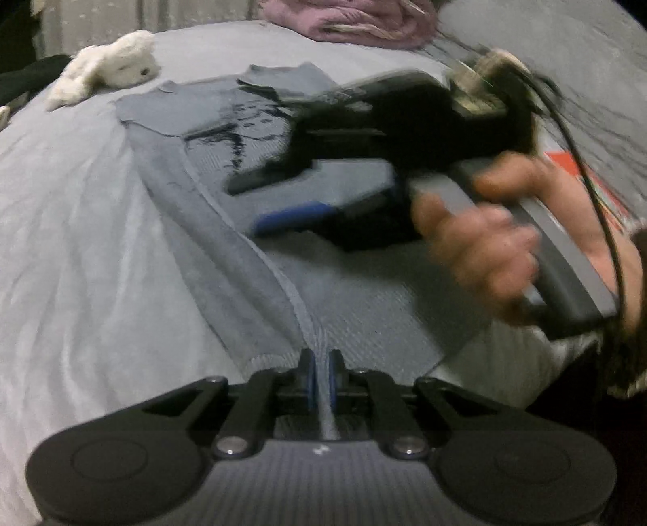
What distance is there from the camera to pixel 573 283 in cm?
9.7

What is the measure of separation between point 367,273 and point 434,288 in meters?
0.05

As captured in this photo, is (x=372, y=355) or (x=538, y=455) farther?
(x=372, y=355)

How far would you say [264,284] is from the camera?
0.18 metres

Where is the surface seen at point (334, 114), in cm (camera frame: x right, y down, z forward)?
(0.6, -8.0, 12.7)

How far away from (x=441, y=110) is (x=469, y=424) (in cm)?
13.3

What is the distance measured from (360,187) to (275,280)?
0.13 meters

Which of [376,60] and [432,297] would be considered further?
[376,60]

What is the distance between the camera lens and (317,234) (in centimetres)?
21.2

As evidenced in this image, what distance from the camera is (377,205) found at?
0.19m

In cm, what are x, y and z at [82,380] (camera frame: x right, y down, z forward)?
(-14.1, 5.6, 13.1)

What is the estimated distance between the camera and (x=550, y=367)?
7.37 inches

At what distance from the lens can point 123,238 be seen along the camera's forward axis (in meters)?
0.19

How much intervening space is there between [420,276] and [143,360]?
0.19 meters

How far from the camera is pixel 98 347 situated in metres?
0.14

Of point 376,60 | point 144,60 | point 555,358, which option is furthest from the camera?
point 376,60

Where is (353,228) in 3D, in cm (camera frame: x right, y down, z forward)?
(2.1, -3.8, 19.9)

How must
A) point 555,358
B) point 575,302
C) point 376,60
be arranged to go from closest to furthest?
point 575,302
point 555,358
point 376,60

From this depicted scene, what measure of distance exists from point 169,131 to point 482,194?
31.7 cm

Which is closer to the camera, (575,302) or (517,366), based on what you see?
(575,302)

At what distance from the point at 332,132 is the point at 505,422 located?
13.9 cm

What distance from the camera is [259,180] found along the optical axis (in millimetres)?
163

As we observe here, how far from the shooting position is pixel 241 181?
0.17m
